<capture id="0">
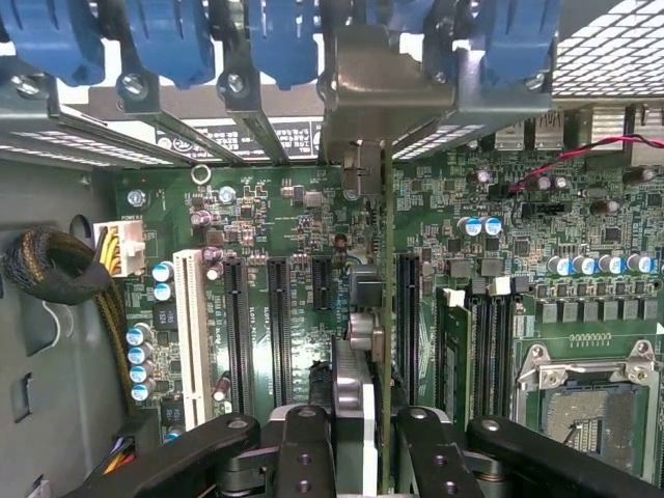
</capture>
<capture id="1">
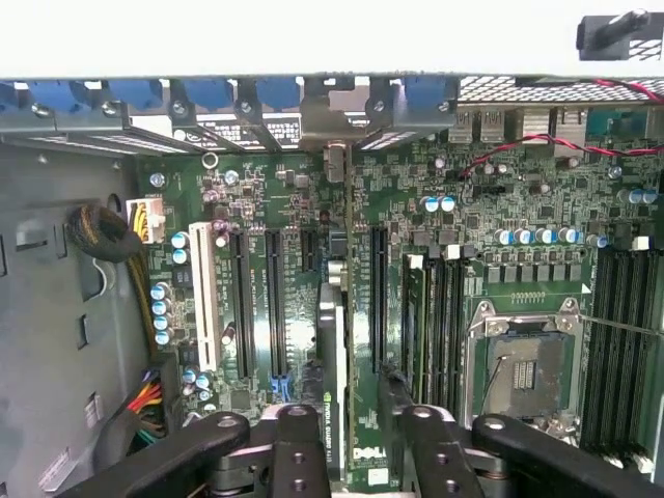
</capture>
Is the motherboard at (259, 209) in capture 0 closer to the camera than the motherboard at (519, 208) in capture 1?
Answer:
yes
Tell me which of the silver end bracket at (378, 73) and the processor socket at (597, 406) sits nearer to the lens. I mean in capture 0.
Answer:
the silver end bracket
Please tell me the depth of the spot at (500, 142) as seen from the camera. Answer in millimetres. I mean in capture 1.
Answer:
222 mm
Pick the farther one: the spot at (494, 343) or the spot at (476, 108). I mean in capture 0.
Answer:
the spot at (494, 343)
